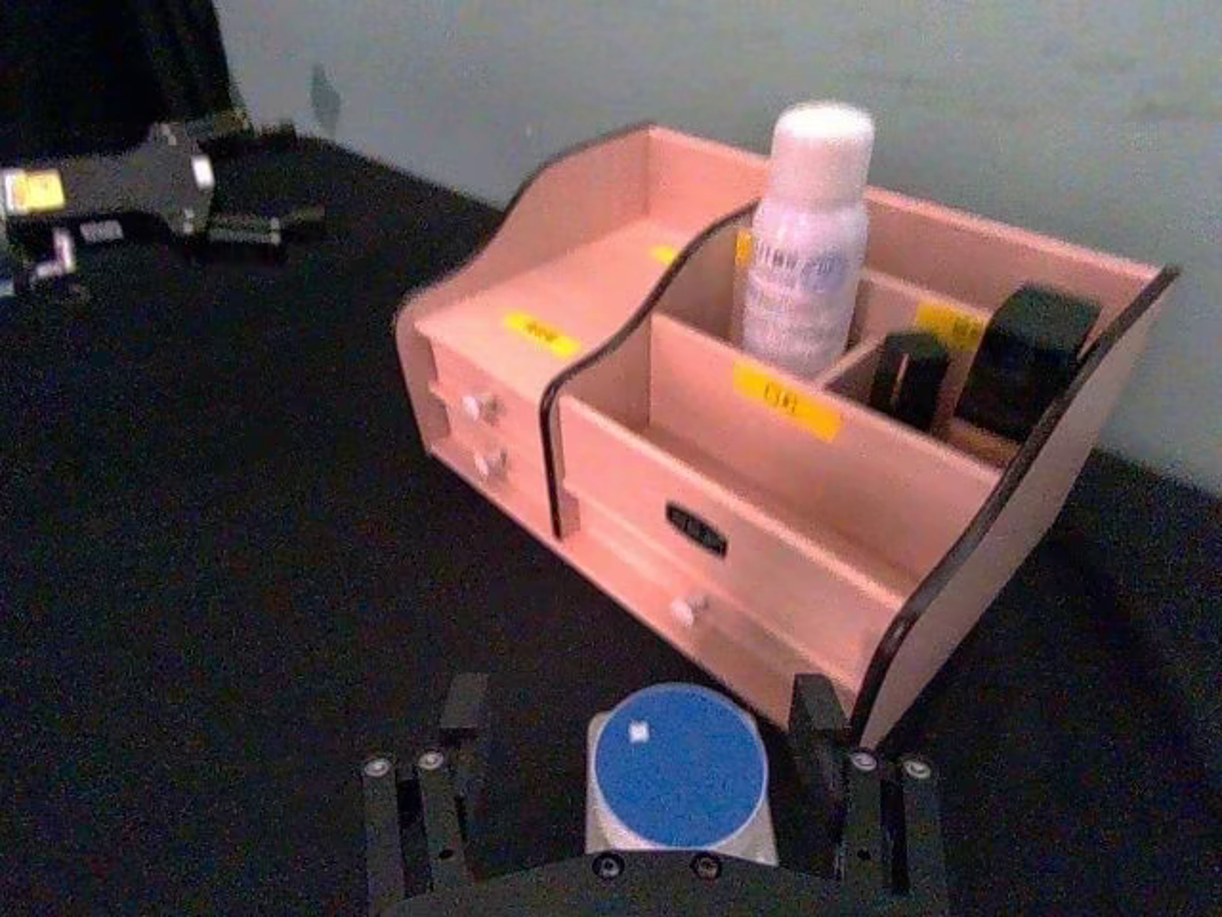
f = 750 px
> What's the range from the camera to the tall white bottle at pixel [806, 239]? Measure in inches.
I'd estimate 10.8 inches.
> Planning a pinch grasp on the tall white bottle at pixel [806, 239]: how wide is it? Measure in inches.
I'd put it at 1.7 inches.
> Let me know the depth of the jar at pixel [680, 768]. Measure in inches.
It's about 8.9 inches away.
